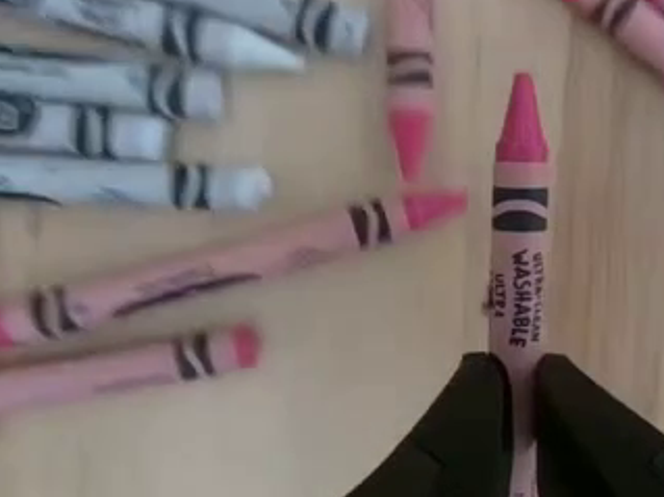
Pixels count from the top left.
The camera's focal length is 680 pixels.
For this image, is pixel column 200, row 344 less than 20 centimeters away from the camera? yes
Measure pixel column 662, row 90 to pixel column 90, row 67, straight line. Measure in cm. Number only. 10.9
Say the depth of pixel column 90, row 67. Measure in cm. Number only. 12.8
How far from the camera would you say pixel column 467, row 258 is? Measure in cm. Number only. 13.7
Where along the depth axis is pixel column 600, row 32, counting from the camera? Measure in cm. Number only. 13.0
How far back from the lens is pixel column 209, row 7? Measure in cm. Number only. 12.6
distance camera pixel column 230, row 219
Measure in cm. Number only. 13.6
